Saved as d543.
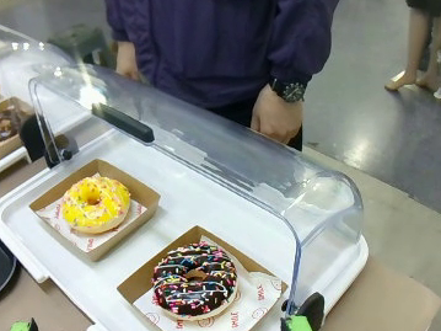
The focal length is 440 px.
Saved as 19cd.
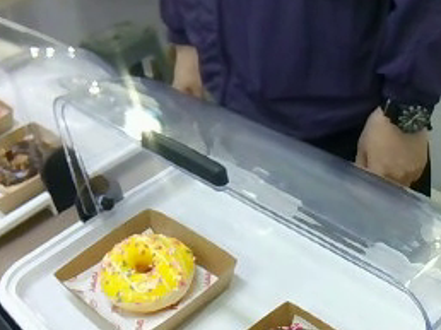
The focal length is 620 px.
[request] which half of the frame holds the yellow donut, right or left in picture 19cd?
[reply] Left.
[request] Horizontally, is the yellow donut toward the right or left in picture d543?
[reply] Left.
